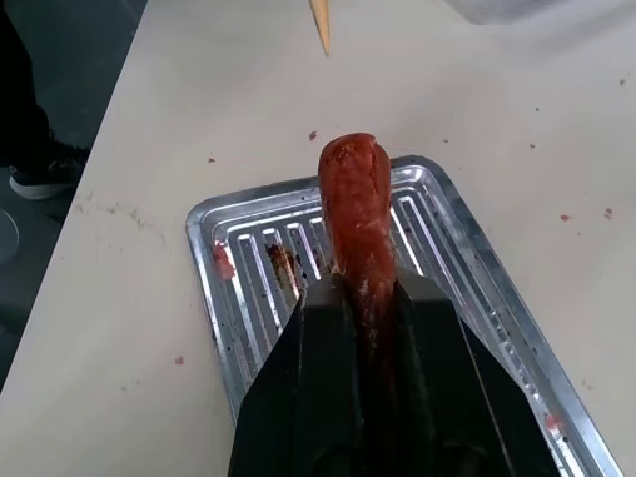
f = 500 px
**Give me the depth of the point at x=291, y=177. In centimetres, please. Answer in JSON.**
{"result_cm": 26.0}

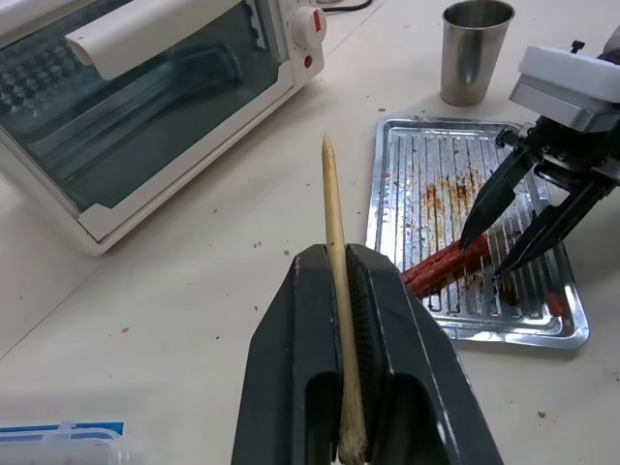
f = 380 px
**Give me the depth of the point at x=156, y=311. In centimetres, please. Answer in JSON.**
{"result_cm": 30.1}

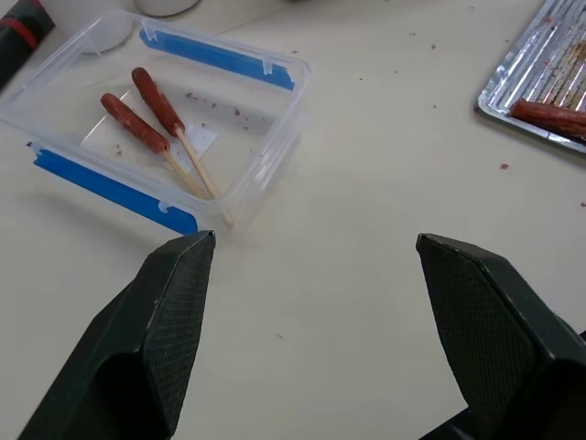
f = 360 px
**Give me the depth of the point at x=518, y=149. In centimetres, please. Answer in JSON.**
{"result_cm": 26.3}

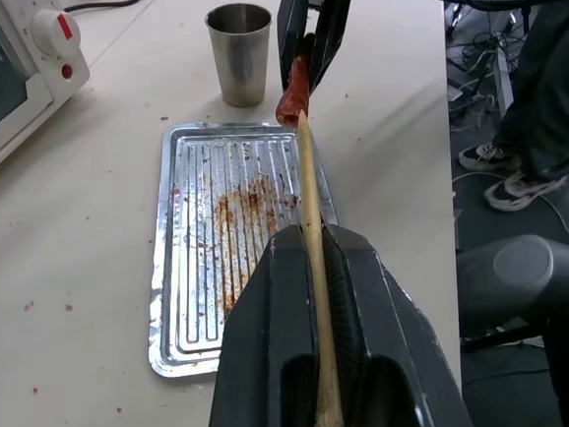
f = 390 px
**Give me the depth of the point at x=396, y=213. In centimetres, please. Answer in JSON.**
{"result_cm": 29.5}

